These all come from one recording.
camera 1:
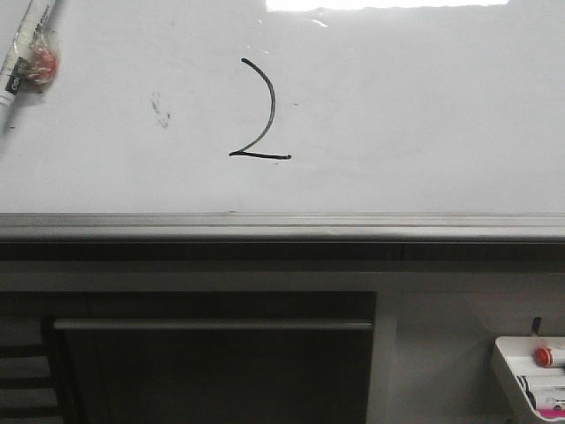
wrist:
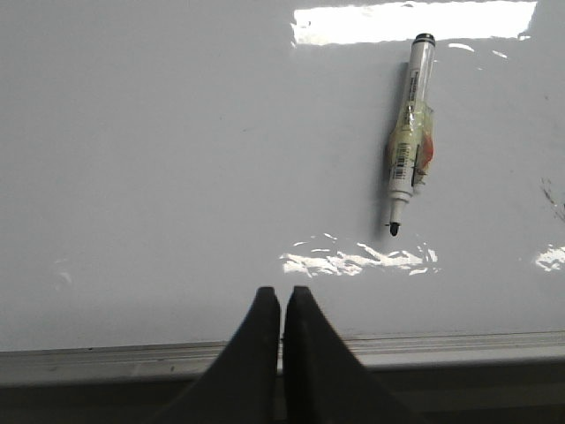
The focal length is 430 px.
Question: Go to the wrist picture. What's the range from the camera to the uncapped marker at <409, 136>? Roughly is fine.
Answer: Close to 0.27 meters.

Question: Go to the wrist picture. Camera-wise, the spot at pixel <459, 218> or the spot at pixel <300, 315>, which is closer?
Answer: The spot at pixel <300, 315> is closer to the camera.

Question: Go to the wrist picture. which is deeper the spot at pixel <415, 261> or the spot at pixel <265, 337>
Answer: The spot at pixel <415, 261> is farther.

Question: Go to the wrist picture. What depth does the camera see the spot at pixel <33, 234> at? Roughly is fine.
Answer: Around 0.27 meters.

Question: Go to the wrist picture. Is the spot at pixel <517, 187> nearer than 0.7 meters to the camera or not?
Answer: yes

